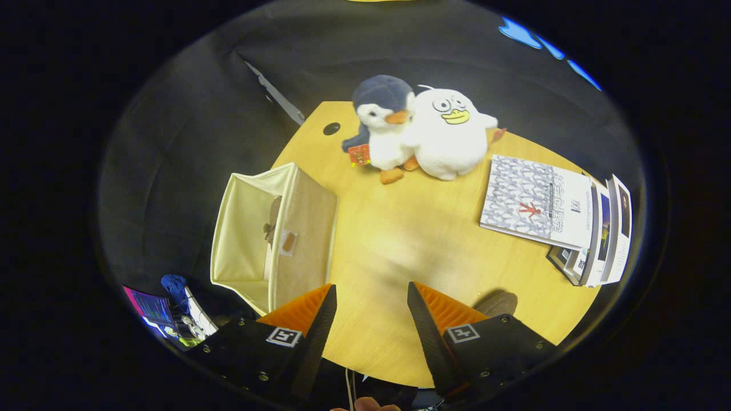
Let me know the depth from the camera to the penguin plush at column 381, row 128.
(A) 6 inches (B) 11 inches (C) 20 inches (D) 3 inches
(B) 11 inches
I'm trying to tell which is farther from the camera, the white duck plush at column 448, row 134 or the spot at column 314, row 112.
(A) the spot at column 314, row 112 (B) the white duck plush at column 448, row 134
(A) the spot at column 314, row 112
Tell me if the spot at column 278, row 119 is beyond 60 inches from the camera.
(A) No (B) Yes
(A) No
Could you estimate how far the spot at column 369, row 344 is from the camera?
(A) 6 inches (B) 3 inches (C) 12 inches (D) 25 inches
(C) 12 inches
